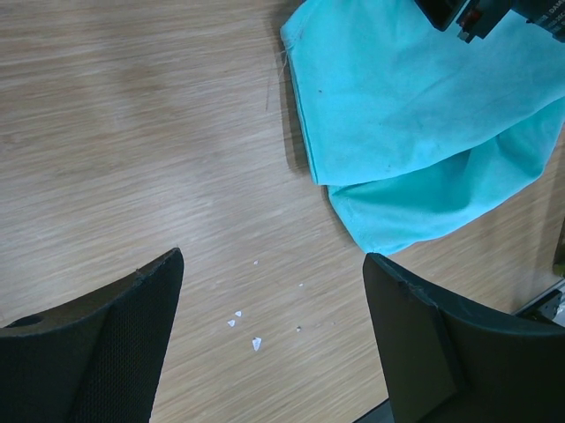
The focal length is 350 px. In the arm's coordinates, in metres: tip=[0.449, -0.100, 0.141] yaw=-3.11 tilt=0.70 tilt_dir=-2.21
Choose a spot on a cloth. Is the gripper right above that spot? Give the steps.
Cloth: at (428, 125)
Going straight down, the gripper lands at: (197, 187)
Error right in the image: about 0.194 m
Error up in the image: about 0.039 m
Image right, in the arm's axes = (cos(yaw), sin(yaw)) = (cos(-3.11), sin(-3.11)) = (-1.000, -0.032)
Image up, in the arm's axes = (-sin(yaw), cos(yaw)) = (0.032, -1.000)
Move = error right * image right + error up * image up = 0.194 * (-1.000, -0.032) + 0.039 * (0.032, -1.000) = (-0.193, -0.045) m
Target = tip + move = (0.449, -0.100) + (-0.193, -0.045) = (0.256, -0.145) m
Distance to move = sqrt((-0.193)^2 + (-0.045)^2) = 0.198 m
Lined up (within 0.02 m)? 0.198 >= 0.02, so no
